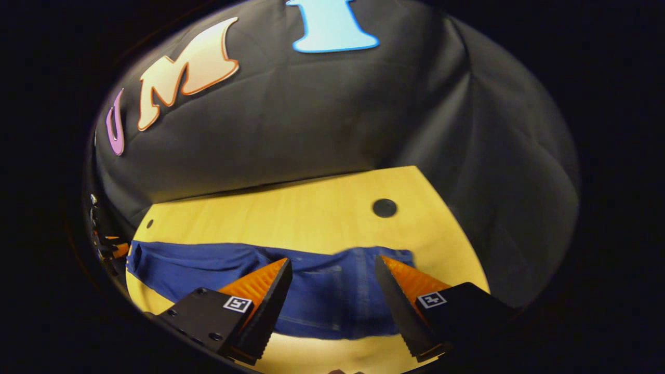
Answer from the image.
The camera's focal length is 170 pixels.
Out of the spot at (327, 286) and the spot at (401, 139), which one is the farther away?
The spot at (401, 139)

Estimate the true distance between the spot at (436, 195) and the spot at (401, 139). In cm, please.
18 centimeters

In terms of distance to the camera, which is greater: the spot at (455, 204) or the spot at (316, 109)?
The spot at (455, 204)

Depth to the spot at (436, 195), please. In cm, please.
34 centimeters

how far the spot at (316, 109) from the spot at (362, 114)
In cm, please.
10 centimeters

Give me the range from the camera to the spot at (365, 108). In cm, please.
31 centimeters

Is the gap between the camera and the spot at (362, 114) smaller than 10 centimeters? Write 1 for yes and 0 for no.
0

